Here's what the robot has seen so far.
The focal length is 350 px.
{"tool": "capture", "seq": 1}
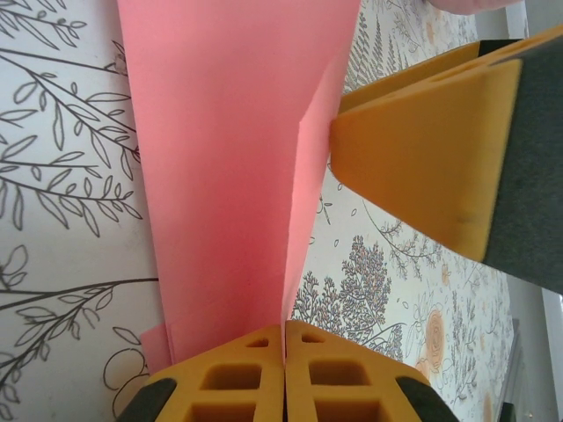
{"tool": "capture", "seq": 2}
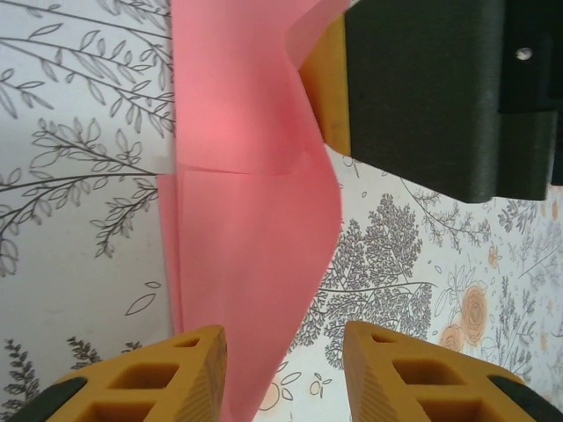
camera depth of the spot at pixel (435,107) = 7.9cm
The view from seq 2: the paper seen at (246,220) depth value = 12.3cm
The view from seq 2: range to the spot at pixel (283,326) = 12.8cm
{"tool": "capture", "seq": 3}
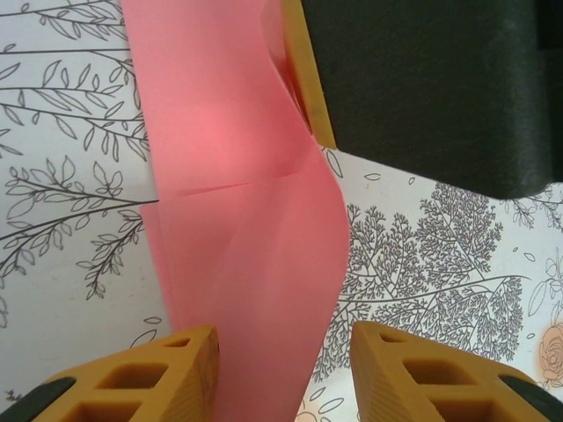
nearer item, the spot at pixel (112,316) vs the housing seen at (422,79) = the housing seen at (422,79)
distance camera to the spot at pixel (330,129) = 7.1cm
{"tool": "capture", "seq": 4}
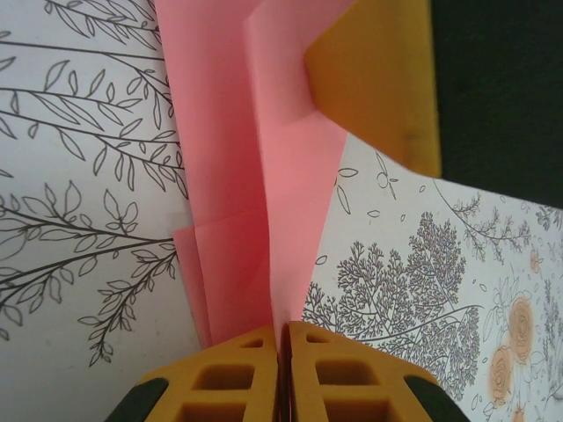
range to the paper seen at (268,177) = 9.6cm
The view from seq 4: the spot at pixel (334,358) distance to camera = 7.1cm
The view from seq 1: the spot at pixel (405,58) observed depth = 23.5cm
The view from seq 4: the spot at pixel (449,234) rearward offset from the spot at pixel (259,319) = 7.4cm
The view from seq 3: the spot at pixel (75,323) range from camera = 8.9cm
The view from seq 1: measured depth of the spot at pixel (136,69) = 7.6cm
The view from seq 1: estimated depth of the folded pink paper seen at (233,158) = 8.3cm
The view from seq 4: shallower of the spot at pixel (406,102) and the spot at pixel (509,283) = the spot at pixel (406,102)
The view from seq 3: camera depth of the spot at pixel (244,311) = 10.7cm
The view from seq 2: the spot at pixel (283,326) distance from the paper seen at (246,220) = 4.2cm
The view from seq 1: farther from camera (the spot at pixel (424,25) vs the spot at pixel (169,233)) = the spot at pixel (424,25)
